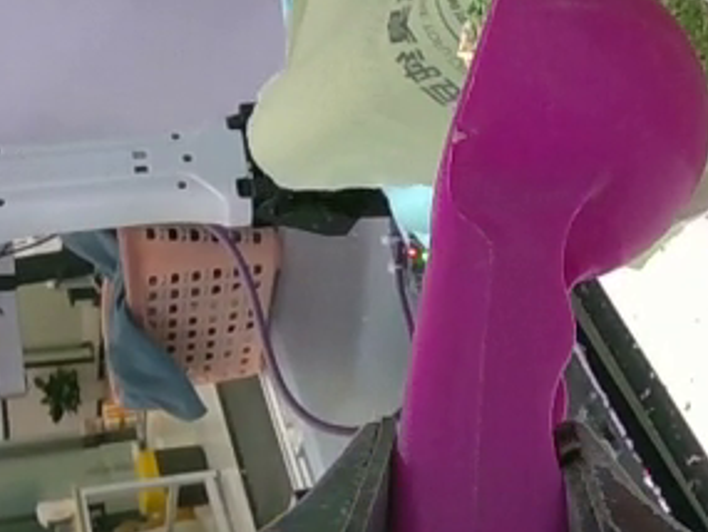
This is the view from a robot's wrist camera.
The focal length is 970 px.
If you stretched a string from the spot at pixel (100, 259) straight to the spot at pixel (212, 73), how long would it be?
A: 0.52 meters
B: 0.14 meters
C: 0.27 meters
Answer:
C: 0.27 meters
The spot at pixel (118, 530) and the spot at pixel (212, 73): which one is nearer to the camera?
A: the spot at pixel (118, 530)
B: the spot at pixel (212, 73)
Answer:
B: the spot at pixel (212, 73)
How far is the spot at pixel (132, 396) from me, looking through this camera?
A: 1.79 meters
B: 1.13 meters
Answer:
B: 1.13 meters
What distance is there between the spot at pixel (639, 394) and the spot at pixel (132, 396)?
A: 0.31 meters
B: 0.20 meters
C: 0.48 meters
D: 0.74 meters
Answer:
D: 0.74 meters
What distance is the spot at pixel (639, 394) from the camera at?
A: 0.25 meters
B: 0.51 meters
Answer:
B: 0.51 meters
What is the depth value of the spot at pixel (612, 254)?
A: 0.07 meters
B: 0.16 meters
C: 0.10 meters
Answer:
B: 0.16 meters
